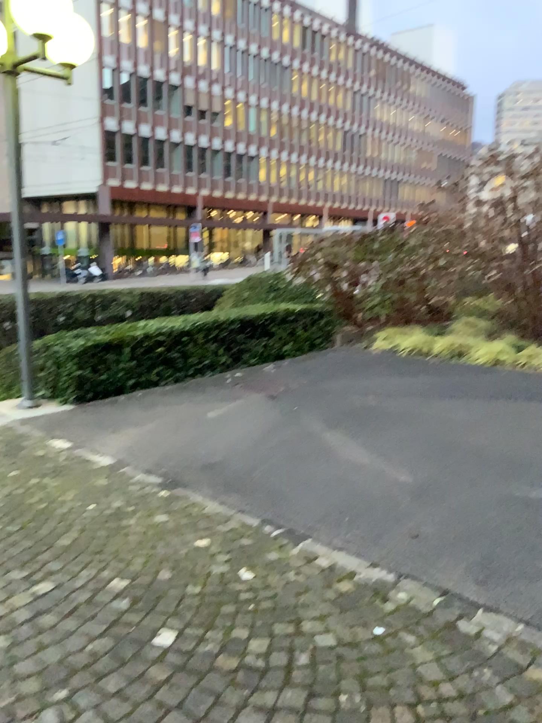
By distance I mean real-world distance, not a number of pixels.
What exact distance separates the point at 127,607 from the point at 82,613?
19 centimetres

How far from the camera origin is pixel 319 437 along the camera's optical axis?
4.95m

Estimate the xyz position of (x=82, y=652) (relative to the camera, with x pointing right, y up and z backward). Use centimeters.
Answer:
(-72, -115, -231)

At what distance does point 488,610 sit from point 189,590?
1.32 m

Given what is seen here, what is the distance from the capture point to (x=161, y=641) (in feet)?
7.76

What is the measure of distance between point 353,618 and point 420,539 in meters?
0.85

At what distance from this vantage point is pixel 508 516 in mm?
3494

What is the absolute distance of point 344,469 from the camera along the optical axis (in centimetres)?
427

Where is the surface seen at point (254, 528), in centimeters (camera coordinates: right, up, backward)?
(-9, -97, -335)

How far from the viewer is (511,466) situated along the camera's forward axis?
171 inches

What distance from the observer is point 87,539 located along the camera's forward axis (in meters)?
3.22

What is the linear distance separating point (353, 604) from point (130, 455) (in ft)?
7.82

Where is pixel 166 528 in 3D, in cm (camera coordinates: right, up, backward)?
(-58, -97, -334)

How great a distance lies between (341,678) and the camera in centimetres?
216

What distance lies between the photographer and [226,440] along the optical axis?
4855 mm

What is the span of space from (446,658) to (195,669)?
949 mm

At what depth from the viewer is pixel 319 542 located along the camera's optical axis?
3.19 m
